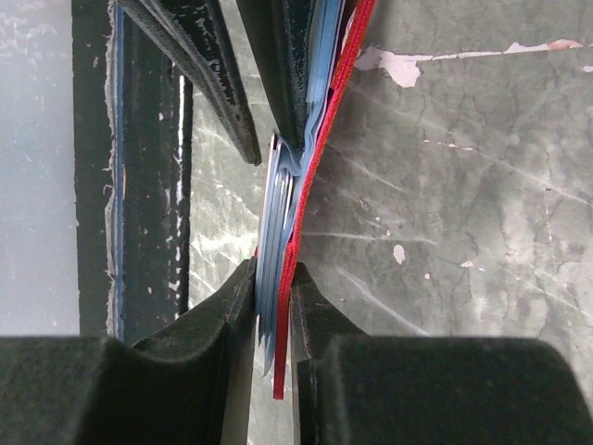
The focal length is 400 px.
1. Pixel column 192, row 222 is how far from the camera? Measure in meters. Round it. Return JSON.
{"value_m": 0.25}
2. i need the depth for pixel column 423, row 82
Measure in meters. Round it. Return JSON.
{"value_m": 0.17}
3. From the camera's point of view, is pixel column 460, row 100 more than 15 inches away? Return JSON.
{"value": false}
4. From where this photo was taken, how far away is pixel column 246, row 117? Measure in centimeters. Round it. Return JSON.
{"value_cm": 12}
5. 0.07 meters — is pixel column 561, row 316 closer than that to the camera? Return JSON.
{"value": false}
